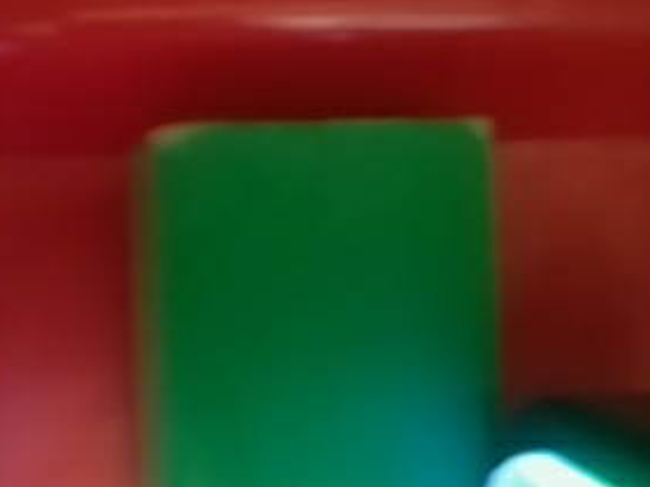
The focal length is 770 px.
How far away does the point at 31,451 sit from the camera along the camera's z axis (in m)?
0.088

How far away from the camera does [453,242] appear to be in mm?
80

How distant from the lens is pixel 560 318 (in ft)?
0.331

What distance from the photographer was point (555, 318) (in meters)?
0.101

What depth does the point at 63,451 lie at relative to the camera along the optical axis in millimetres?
89

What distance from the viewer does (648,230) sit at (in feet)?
0.341

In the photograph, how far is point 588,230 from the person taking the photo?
10.2cm

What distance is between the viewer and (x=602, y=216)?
0.103 m
